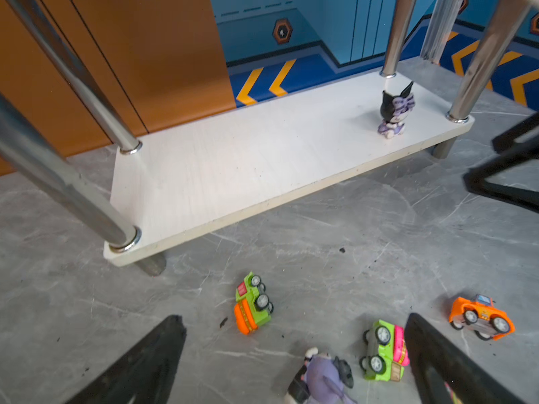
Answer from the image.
| the green car near (385, 361) from gripper fingertips | 15.1 centimeters. |
| measured fingertip distance to the orange-green car near (475, 313) | 21.9 centimeters. |
| remaining gripper advance to the figurine near (396, 107) | 23.5 centimeters. |
| claw alignment to the figurine near (396, 107) | 13.2 centimeters right, 5.6 centimeters up. |
| the chrome leg near (68, 63) gripper-relative location | 23.8 centimeters left, 9.9 centimeters up, 22.0 centimeters forward. |
